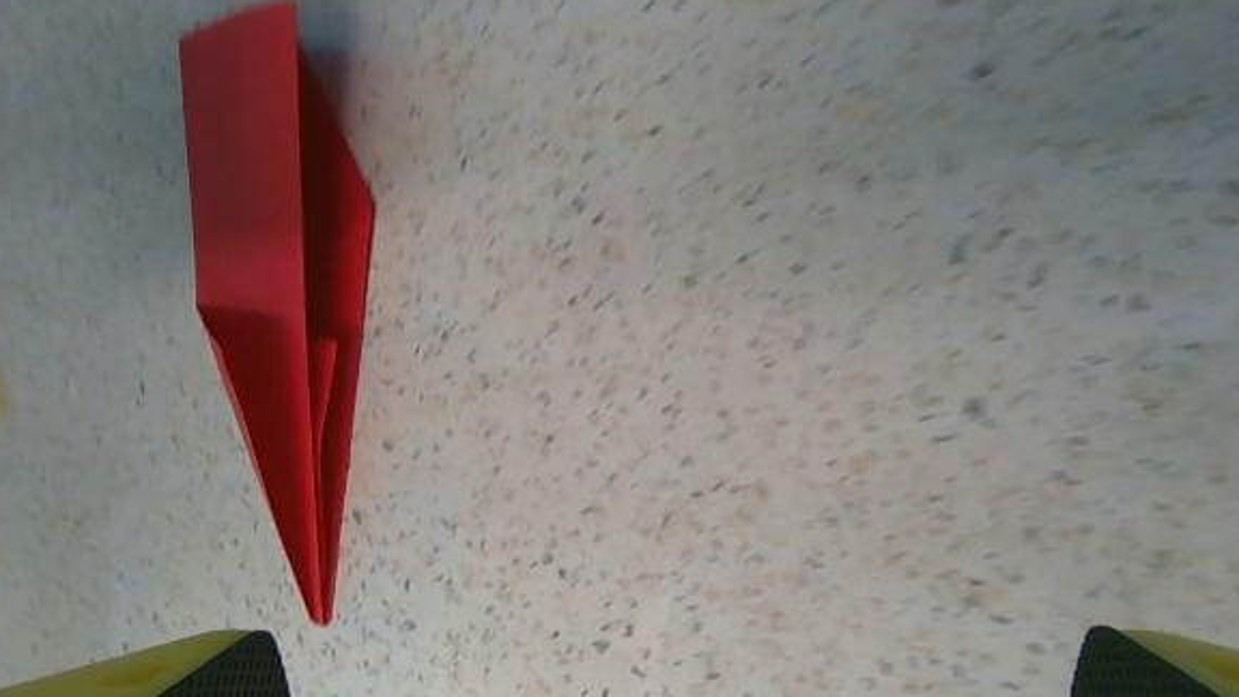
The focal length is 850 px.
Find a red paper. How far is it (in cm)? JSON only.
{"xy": [280, 190], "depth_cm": 25.5}
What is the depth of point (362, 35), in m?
0.268
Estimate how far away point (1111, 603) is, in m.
0.155
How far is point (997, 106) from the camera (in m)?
0.167
